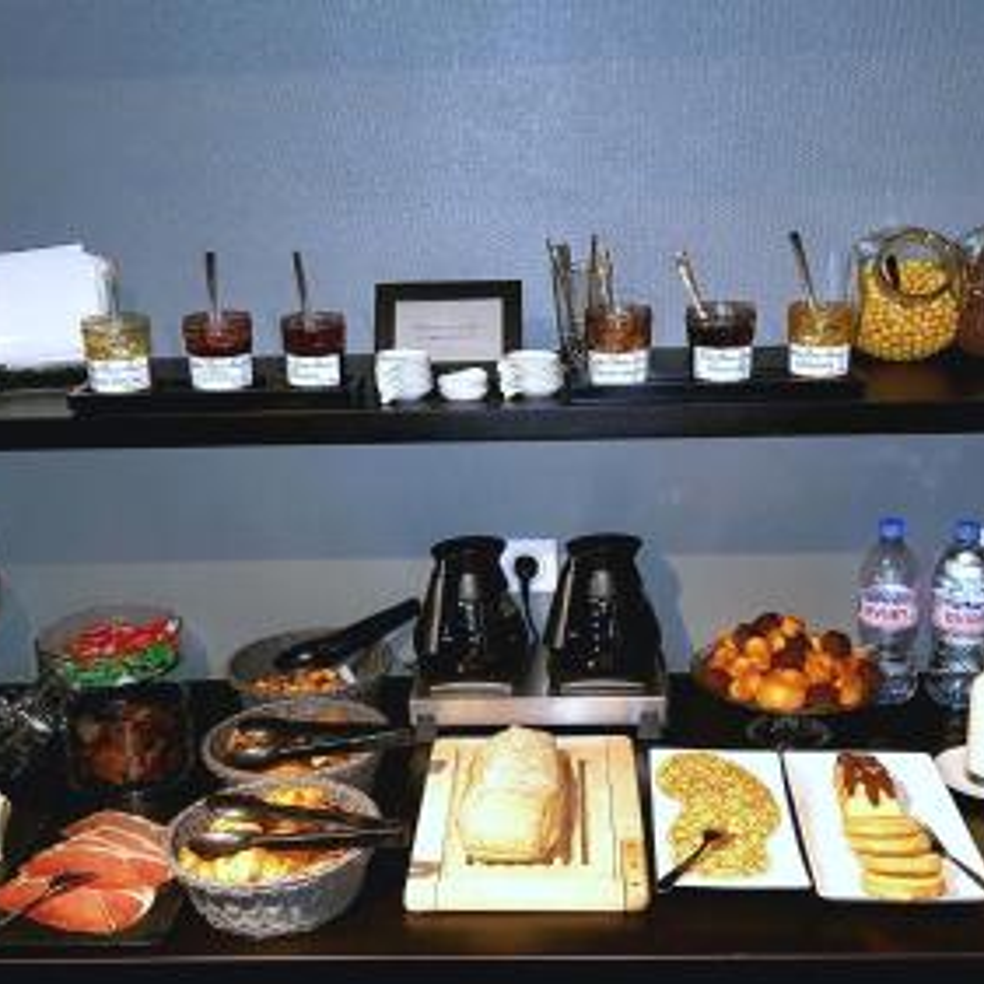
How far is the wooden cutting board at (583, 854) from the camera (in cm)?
181.2
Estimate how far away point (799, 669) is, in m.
2.15
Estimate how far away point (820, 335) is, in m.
1.98
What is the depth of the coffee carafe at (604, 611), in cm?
213.3
